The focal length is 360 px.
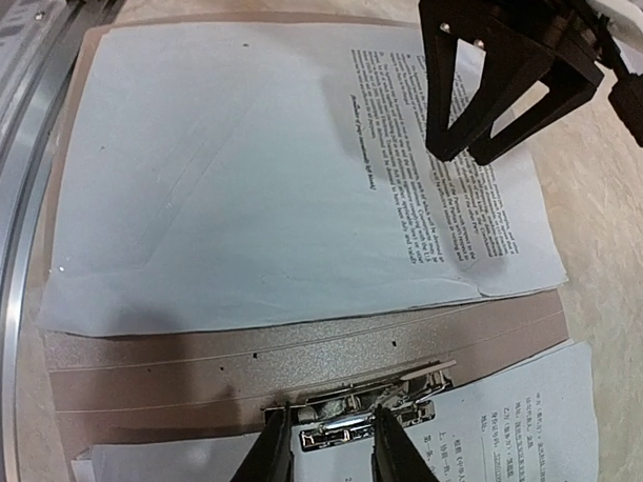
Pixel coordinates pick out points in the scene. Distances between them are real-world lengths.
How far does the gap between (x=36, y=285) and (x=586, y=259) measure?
1.189ft

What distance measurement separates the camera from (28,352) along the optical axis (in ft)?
0.439

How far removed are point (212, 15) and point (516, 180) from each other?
25.4 centimetres

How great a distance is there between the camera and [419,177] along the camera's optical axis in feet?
0.679

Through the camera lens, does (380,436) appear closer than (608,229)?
Yes

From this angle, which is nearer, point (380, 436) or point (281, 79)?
point (380, 436)

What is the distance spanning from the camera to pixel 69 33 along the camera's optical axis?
7.69 inches

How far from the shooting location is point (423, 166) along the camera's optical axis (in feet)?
0.690

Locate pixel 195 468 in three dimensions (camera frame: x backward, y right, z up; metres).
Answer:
(-0.135, -0.058, -0.104)

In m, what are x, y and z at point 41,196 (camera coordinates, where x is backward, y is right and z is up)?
(-0.158, -0.157, 0.025)

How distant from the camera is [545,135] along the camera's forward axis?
258 millimetres

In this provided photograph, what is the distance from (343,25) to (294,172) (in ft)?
0.469

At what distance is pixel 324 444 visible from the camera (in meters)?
0.151

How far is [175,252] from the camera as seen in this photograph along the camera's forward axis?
164mm

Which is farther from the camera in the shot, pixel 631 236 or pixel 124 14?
pixel 631 236

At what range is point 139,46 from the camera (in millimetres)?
201

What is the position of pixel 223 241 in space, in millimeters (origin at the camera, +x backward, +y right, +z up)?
(-170, -47, 0)

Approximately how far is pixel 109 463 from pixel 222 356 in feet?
0.261

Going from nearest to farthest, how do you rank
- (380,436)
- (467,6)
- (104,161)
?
(380,436)
(467,6)
(104,161)

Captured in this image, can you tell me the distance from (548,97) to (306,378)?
0.606ft

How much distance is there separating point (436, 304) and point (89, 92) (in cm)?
24.7

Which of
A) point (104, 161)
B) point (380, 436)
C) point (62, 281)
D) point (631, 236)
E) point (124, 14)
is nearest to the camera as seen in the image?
point (380, 436)

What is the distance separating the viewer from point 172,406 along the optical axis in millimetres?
144
